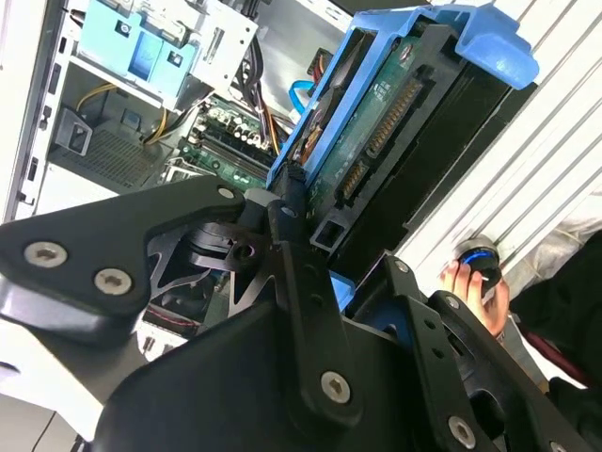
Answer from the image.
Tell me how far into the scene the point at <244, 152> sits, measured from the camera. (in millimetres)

Approx. 482 mm.

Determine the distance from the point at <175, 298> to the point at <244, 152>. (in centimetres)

Approx. 20.4 cm.

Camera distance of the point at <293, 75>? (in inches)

Approx. 18.0 in.

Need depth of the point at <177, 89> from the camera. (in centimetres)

Approx. 30.6 cm.

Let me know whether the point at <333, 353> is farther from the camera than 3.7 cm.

Yes.

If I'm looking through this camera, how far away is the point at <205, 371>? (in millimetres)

Approx. 63 mm.

